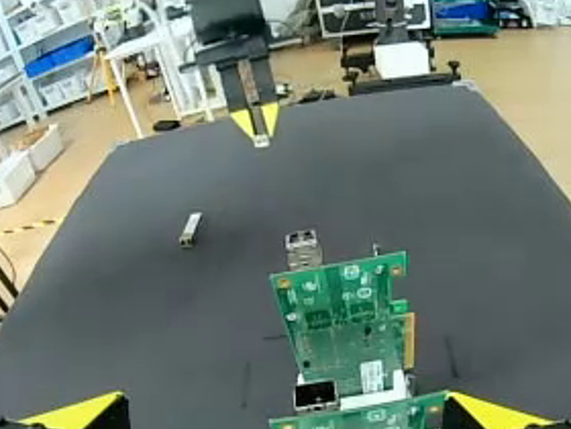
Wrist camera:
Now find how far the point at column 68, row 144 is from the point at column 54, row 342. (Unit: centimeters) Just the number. 333.7
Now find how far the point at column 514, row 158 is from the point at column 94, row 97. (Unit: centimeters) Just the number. 456.7
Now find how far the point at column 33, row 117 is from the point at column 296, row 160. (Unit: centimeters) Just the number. 450.0
